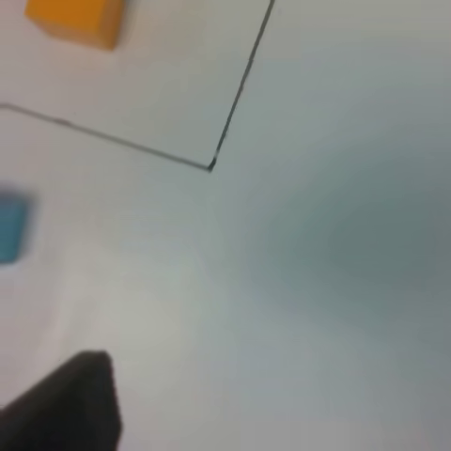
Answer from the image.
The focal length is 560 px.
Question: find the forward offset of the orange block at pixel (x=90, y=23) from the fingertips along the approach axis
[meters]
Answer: 0.255 m or so.

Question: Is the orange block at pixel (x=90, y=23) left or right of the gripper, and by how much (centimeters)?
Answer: From here, 12.5 cm to the left.

